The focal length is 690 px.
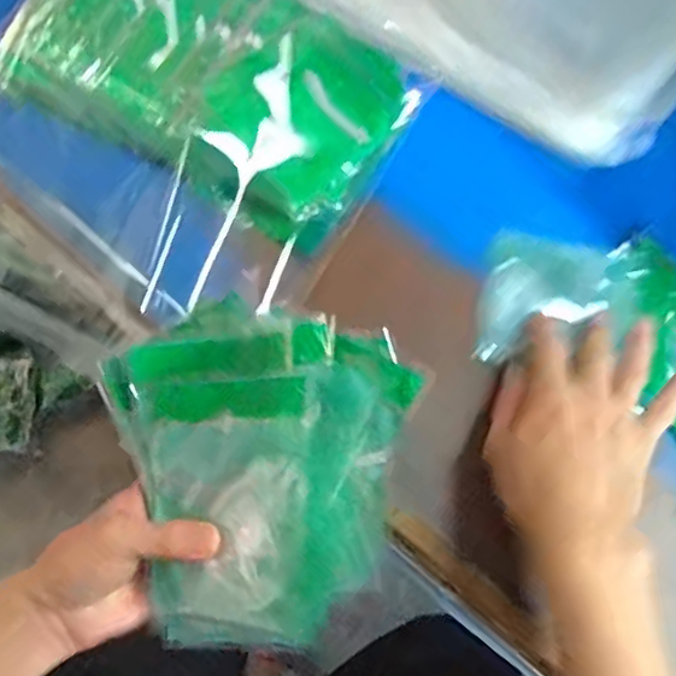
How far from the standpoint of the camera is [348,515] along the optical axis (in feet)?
1.252

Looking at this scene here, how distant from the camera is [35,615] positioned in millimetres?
369

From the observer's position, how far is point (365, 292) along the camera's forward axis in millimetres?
481

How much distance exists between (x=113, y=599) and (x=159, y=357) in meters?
0.144

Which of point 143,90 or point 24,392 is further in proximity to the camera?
point 24,392

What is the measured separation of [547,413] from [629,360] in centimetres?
7.7

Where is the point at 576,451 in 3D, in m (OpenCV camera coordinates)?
(0.131, 0.064, 0.388)

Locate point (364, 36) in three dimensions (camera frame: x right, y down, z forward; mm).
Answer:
(17, -213, 536)

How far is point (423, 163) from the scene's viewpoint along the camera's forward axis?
20.88 inches

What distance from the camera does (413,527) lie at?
0.438 metres

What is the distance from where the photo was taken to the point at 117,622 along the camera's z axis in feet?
1.262

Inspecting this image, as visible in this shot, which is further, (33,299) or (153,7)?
(33,299)

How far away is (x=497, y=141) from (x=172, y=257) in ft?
0.866

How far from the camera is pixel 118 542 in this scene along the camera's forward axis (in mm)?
371

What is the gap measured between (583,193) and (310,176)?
0.211m

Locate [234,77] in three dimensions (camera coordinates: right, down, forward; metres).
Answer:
(-0.071, -0.173, 0.493)

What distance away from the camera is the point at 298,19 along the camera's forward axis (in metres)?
0.509

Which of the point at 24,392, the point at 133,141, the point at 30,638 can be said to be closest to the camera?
the point at 30,638

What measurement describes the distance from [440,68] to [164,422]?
0.341 meters

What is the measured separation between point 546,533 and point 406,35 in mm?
380

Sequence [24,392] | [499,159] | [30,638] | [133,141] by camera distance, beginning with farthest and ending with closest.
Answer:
1. [24,392]
2. [499,159]
3. [133,141]
4. [30,638]

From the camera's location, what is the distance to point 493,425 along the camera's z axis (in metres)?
0.435

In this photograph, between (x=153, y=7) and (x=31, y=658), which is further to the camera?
(x=153, y=7)
